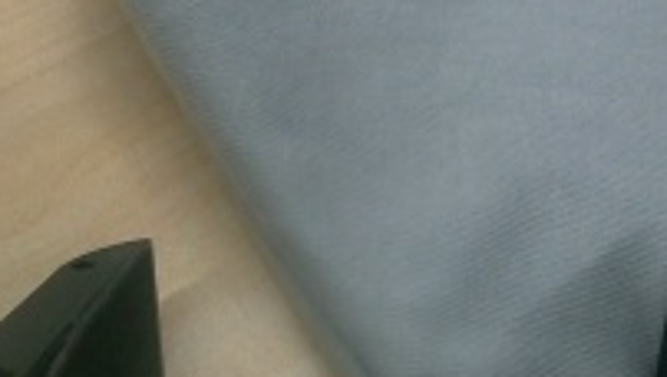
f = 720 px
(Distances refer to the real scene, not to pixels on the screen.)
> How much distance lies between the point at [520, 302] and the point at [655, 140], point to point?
~0.050 metres.
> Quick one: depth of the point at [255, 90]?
~0.104 metres.
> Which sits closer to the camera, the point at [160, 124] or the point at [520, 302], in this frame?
The point at [520, 302].
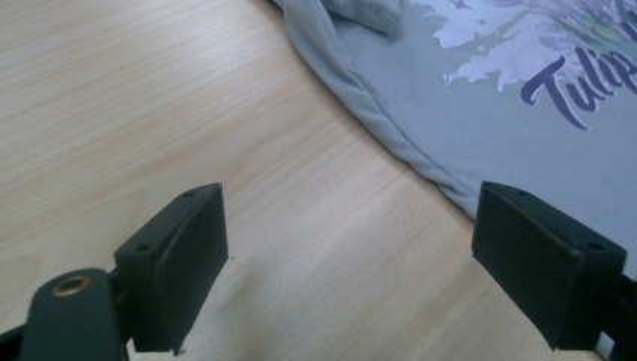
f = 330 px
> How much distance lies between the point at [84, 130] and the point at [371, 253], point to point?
~0.143 metres.
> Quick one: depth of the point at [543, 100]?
~0.171 metres.
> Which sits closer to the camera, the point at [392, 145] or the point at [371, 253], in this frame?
The point at [371, 253].
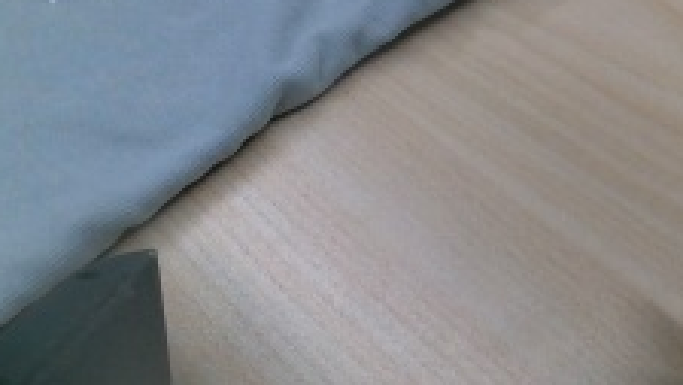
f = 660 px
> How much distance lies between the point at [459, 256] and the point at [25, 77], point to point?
~0.093 metres.
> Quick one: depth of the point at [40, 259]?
~0.114 metres.
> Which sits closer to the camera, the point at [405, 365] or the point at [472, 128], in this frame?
The point at [405, 365].
